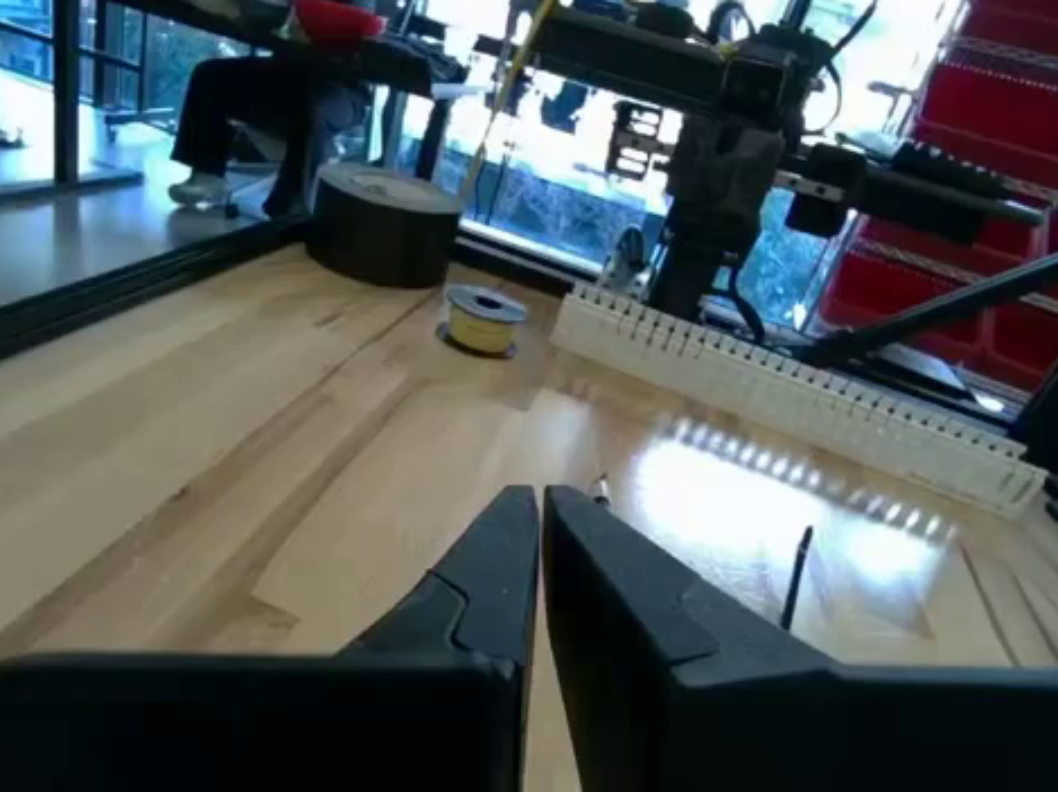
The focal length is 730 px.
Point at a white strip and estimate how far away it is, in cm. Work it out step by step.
Position in the image: (806, 400)
Edges: (559, 313), (1038, 488)
Size in the image = √((1038 - 559)² + (488 - 313)²) = 510 px
True size ≈ 43.5 cm
Depth = focal length × true size / size in the image = 730 × 43.5 / 510 = 62.3 cm
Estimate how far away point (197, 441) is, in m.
0.38
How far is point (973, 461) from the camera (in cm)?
62.1
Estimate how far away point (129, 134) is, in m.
3.77
